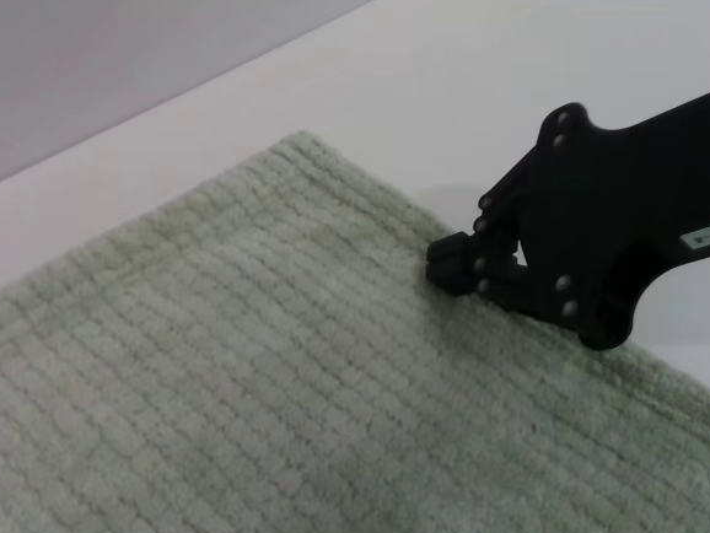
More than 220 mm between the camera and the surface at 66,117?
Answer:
yes
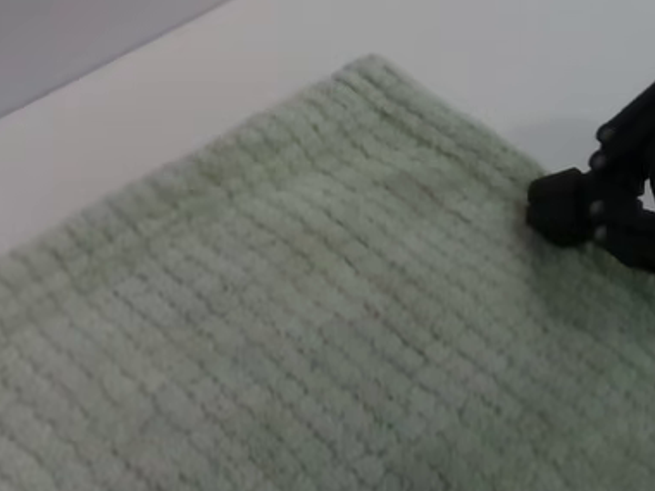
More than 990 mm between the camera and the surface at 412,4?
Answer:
no
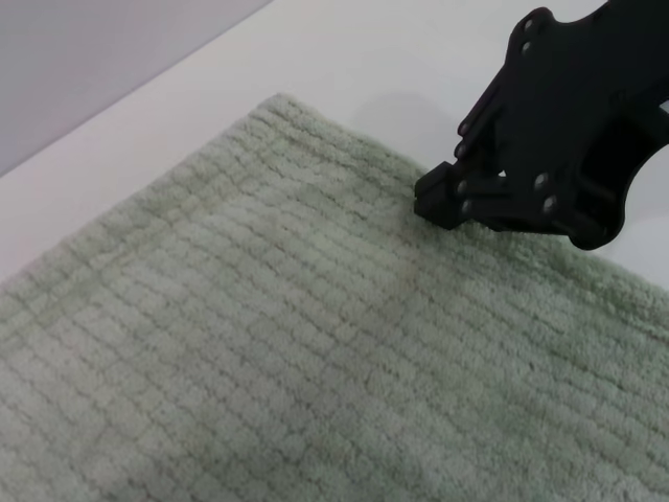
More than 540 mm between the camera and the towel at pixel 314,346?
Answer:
no
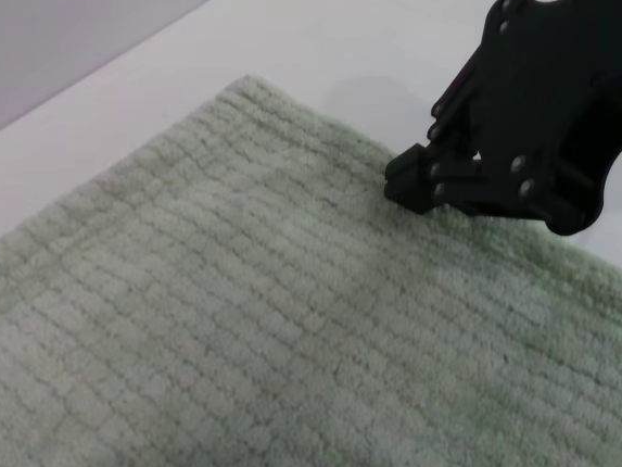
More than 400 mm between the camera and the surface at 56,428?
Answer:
no
